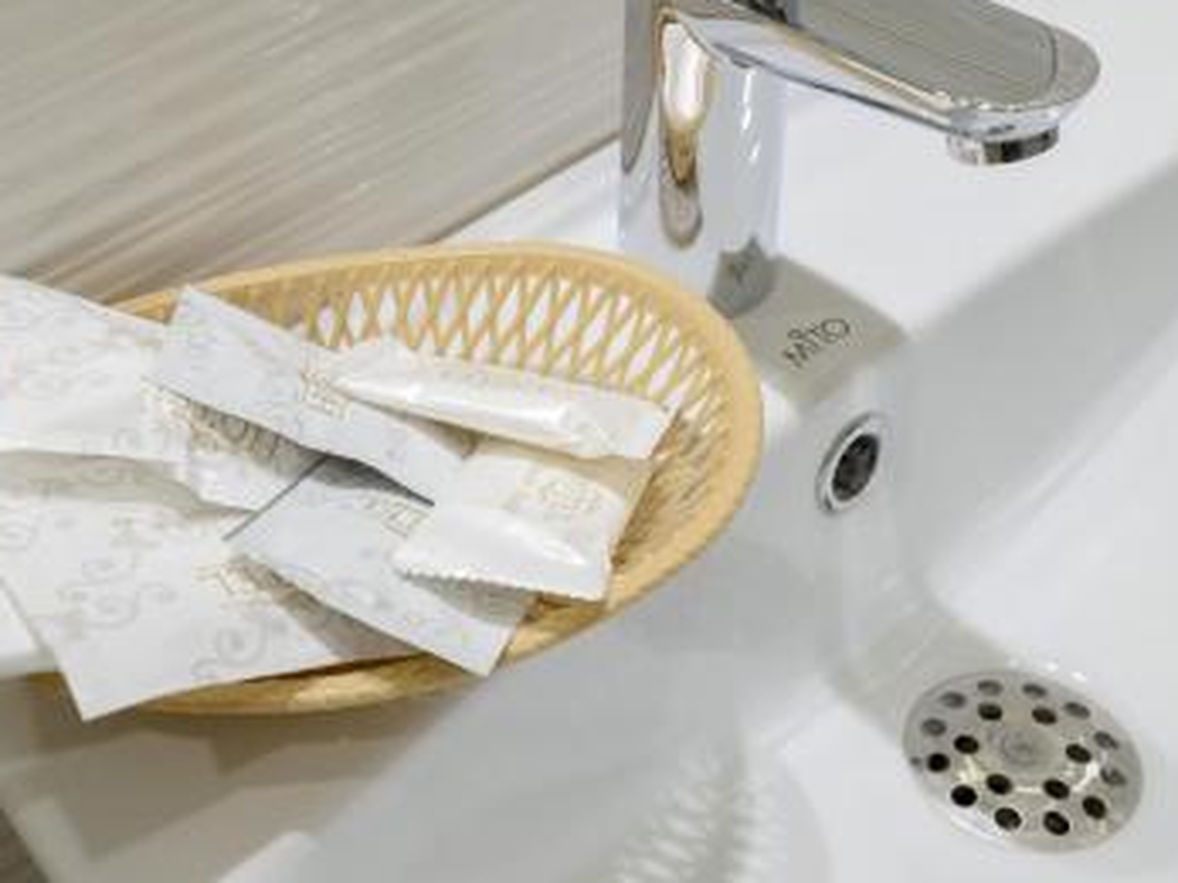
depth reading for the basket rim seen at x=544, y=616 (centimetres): 60
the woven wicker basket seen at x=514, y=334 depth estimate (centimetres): 69
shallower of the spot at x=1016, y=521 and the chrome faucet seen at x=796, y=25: chrome faucet seen at x=796, y=25
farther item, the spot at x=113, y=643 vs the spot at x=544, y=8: spot at x=544, y=8
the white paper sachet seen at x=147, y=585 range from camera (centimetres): 59
